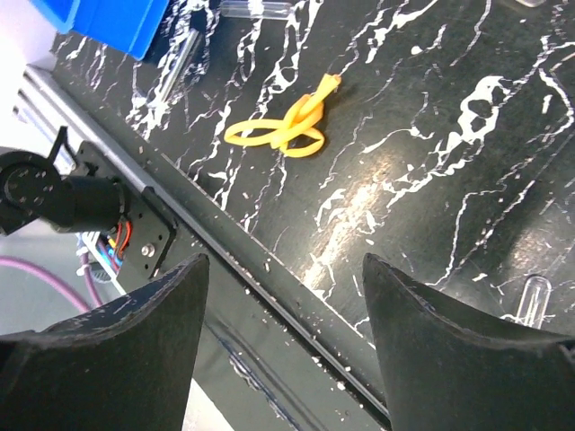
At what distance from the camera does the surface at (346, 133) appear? approximately 0.276 m
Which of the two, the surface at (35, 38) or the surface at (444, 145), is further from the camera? the surface at (35, 38)
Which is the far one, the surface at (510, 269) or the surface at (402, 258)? the surface at (402, 258)
